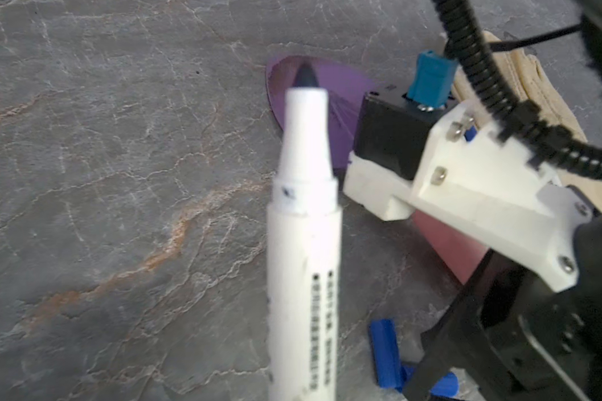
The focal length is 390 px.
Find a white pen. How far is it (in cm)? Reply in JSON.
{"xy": [302, 299], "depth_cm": 6.6}
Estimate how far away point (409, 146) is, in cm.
14.4
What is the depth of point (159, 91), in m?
0.241
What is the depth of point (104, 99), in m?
0.226
